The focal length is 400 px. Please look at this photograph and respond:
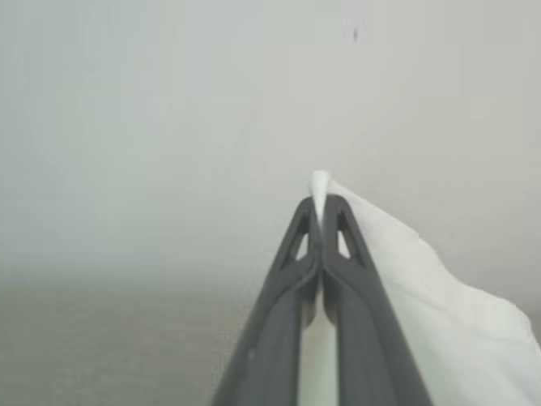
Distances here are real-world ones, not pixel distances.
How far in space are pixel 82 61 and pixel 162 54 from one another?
2.91 inches

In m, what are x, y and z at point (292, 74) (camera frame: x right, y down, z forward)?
(0.023, -0.134, 0.404)

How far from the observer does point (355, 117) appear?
1.404 feet

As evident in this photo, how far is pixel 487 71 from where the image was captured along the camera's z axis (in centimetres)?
41.1

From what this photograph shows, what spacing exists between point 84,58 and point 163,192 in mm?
152

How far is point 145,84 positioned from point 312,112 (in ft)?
0.559

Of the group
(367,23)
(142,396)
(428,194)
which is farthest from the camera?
(428,194)

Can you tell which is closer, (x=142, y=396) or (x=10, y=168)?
(x=142, y=396)

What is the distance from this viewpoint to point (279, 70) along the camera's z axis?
0.401 m

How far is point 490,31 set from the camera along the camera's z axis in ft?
1.284

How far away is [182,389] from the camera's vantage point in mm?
275

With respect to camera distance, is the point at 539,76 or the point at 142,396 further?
the point at 539,76

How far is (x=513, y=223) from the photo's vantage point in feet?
1.667

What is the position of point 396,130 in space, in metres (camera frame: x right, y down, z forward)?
(0.145, -0.084, 0.438)

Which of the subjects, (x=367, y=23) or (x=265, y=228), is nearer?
(x=367, y=23)

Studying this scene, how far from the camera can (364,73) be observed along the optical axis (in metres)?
0.407

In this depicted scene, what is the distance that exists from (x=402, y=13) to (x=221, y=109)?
211 millimetres

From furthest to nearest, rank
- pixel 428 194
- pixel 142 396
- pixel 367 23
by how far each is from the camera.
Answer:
pixel 428 194
pixel 367 23
pixel 142 396

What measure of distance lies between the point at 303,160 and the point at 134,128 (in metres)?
0.181

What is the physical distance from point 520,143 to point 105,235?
0.510 metres

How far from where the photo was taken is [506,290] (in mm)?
560

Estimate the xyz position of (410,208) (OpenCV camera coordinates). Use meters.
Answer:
(0.179, 0.007, 0.486)

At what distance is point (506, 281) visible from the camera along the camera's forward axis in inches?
21.82
